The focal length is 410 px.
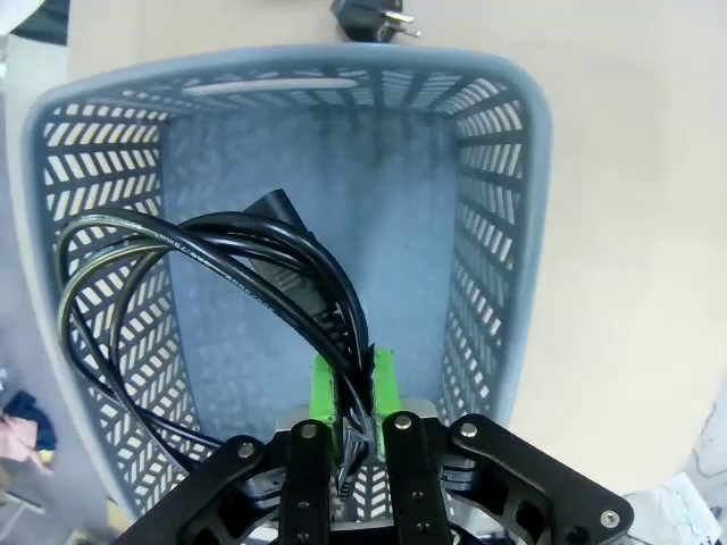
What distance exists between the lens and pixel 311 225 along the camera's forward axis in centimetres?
27.0

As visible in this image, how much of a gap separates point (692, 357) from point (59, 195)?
1.602ft

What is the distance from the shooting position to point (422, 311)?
0.286 m

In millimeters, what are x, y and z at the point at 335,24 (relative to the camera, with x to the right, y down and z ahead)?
(-19, -161, 226)

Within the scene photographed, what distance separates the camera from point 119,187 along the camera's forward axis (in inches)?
8.41

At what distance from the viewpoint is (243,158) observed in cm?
25.6

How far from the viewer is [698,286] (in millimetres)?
271

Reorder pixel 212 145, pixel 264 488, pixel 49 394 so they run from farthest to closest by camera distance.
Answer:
pixel 49 394
pixel 212 145
pixel 264 488

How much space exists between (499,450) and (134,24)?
331 mm

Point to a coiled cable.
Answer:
(299, 251)

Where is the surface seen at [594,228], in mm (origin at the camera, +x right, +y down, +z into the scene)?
(163, -35, 262)

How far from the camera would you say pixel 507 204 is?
16.1 centimetres

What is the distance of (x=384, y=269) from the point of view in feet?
0.911

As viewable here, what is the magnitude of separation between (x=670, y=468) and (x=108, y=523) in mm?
2852

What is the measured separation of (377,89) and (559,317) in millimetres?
212

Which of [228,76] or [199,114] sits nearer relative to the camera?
[228,76]

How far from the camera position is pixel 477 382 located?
199 millimetres

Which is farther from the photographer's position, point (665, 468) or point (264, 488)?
point (665, 468)
